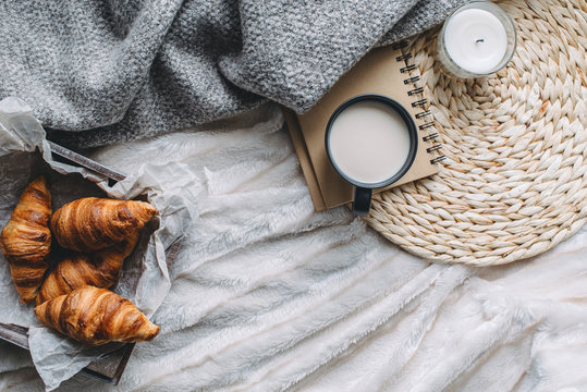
Q: how long is the baked croissant at <96, 317>
(A) 110 mm
(B) 59 mm
A: A
Q: depth of the black ceramic mug
(A) 367 mm
(B) 549 mm
(C) 822 mm
A: C
Q: Give your best guess for how wide the spiral notebook at <361, 82> is.
(A) 240 mm
(B) 155 mm
(C) 576 mm
(D) 372 mm
A: B
Q: Does the baked croissant at <96, 317> measure wider than 40 mm across?
(A) Yes
(B) No
A: A
